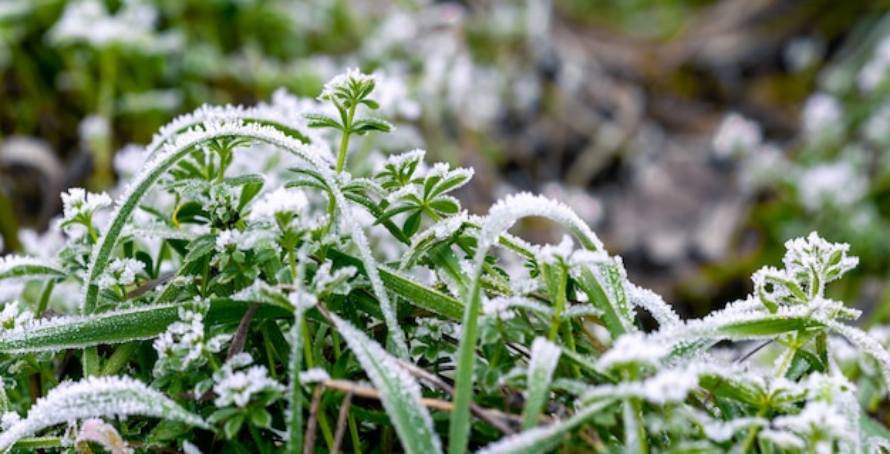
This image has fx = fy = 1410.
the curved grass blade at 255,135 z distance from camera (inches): 13.5
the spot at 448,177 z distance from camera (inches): 13.9
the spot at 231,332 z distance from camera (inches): 13.7
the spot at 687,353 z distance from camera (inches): 13.4
